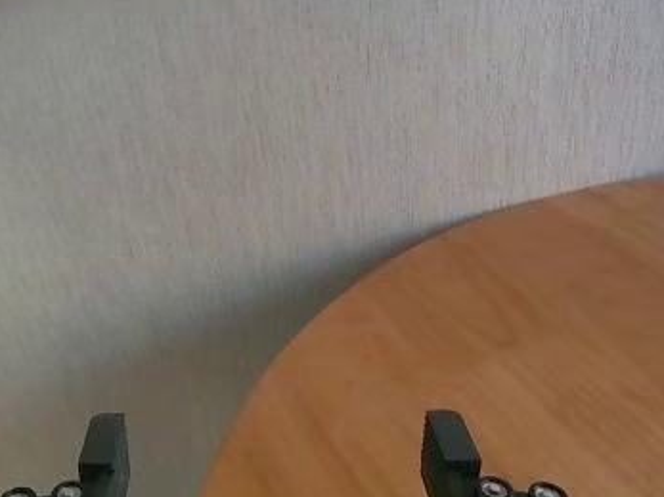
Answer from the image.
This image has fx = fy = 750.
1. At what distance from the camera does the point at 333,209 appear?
Approx. 20.3in
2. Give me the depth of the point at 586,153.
Approx. 21.2in
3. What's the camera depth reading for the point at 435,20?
Approx. 17.9in
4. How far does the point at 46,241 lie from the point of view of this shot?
Approx. 18.7in
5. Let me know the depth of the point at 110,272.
Approx. 19.7in
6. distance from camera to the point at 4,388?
Approx. 21.1in
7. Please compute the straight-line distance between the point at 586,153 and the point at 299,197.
Approx. 7.9in
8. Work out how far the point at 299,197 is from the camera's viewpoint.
Approx. 19.8in
